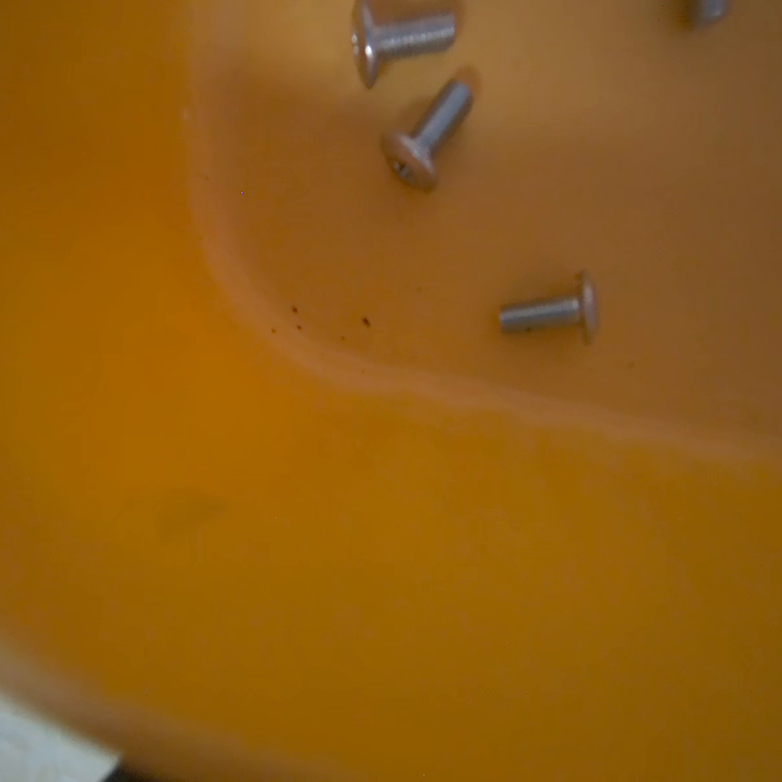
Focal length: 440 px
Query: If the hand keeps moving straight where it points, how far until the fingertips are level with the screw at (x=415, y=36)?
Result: 2.9 cm from the fingertips.
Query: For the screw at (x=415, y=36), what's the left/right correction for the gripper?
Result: Something like 0.9 cm to the right.
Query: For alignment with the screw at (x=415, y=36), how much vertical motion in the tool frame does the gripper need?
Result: Around 10.4 cm up, I think.
